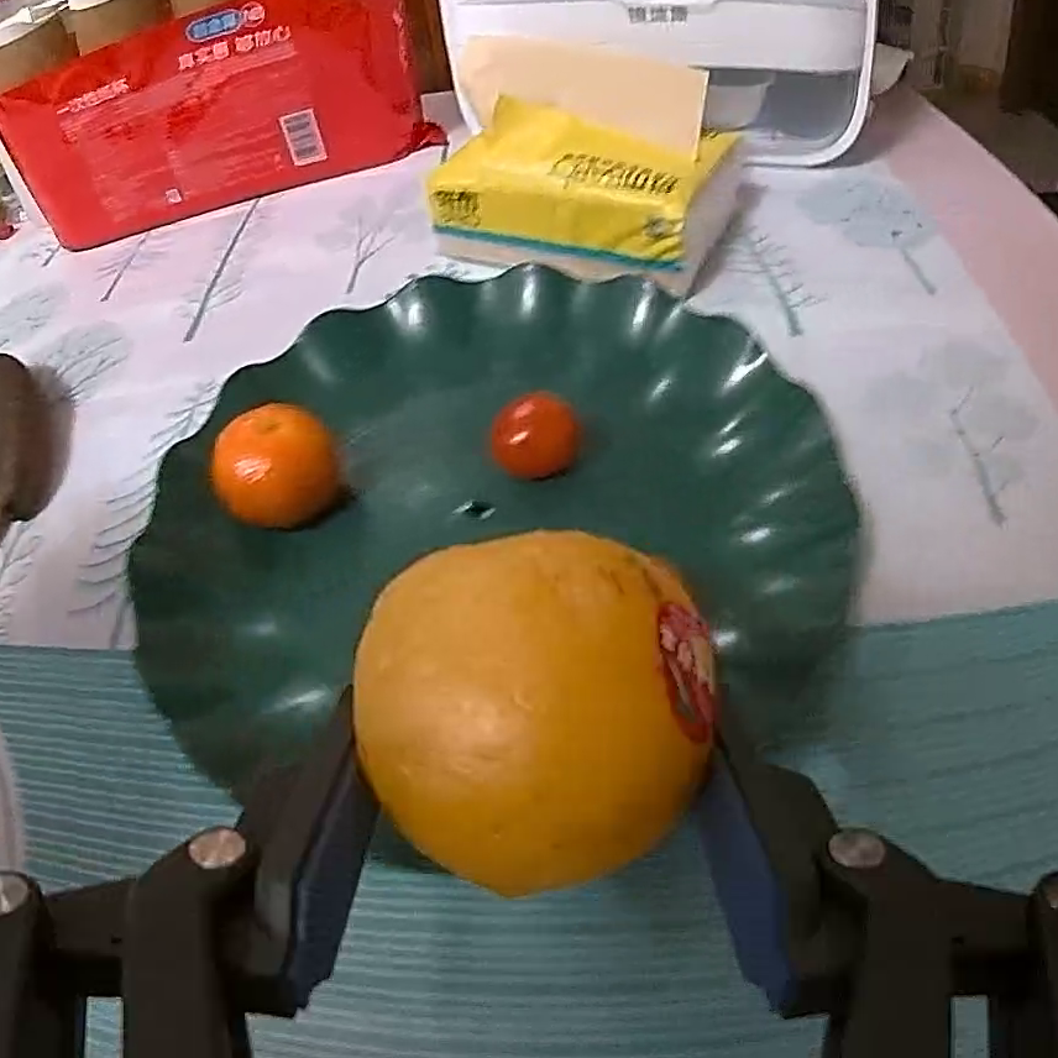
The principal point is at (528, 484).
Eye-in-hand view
Could you estimate the x, y, z coordinates of the yellow tissue pack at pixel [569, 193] relative to the camera? I'd like them in cm, and the axes are x right, y down, z forward. Answer: (1.5, -13.8, 31.3)
